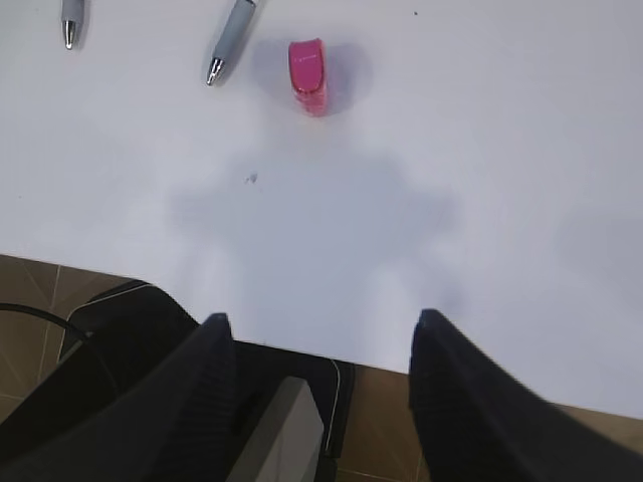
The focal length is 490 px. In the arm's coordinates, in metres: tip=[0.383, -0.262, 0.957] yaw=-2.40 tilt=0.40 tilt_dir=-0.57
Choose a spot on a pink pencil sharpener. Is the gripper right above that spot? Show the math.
Pink pencil sharpener: at (308, 75)
Spot straight below the gripper: (344, 253)
Offset right in the picture ≈ -0.017 m
Offset up in the picture ≈ 0.097 m
Picture right, in the arm's axes = (cos(yaw), sin(yaw)) = (cos(-2.40), sin(-2.40)) = (-0.737, -0.675)
Picture up, in the arm's axes = (-sin(yaw), cos(yaw)) = (0.675, -0.737)
Move = offset right × picture right + offset up × picture up = -0.017 × (-0.737, -0.675) + 0.097 × (0.675, -0.737) = (0.078, -0.060) m
Goal = tip + move = (0.383, -0.262) + (0.078, -0.060) = (0.461, -0.322) m
Length of the move = √(0.078² + (-0.060)²) = 0.098 m
Lined up (within 0.02 m)? 0.098 ≥ 0.02, so no
